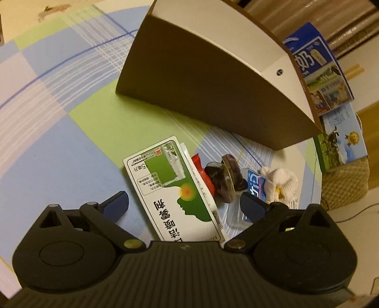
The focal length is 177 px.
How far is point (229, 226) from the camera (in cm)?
22.9
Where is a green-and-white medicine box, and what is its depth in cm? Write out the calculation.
Position in the image: (175, 192)
Endpoints: (146, 213), (201, 186)
Size in pixels = sqrt((201 - 146)^2 + (213 - 186)^2) = 61 px
Physical size ≈ 5.7 cm
Distance from the camera = focal length * physical size / size in pixels = 177 * 5.7 / 61 = 16.5 cm
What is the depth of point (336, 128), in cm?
45.4
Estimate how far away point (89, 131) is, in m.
0.172
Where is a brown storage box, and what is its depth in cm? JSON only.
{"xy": [213, 94], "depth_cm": 20.2}
